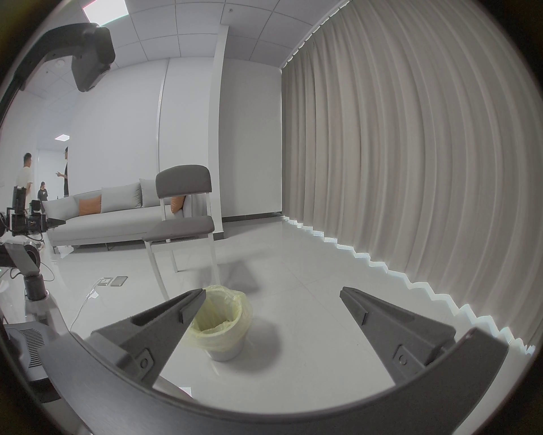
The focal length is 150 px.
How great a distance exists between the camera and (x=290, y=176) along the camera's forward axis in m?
2.301

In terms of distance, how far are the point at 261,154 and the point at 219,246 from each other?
1681mm

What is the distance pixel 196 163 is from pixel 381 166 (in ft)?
7.613

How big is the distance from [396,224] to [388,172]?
15.37 inches

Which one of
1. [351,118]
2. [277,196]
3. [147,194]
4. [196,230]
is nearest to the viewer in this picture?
[196,230]

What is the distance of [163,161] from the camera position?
1.840m

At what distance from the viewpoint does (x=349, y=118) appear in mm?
1114

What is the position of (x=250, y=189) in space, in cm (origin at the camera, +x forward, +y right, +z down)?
(242.3, -34.2, -47.9)

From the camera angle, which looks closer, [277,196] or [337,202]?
[337,202]

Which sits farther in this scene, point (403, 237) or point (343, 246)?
point (343, 246)

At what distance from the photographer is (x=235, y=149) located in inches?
86.47

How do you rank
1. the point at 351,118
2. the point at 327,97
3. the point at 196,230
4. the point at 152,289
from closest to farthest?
the point at 196,230 < the point at 152,289 < the point at 351,118 < the point at 327,97

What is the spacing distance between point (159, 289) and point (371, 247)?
5.600 feet

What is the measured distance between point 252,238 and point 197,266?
74.4 cm

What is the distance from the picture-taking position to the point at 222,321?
552 mm

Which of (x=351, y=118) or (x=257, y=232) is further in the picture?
(x=257, y=232)

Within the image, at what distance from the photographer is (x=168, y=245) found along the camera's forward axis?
2.114 feet

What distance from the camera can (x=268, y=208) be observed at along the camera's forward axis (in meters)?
2.625

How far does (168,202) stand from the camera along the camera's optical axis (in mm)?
1725

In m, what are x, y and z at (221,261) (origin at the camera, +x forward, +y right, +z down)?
(1.217, -0.430, 0.382)

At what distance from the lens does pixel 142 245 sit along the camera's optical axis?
144.1 centimetres

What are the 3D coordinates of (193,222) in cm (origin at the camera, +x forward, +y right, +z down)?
(82.5, -46.9, 2.5)

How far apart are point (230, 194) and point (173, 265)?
1.522 m
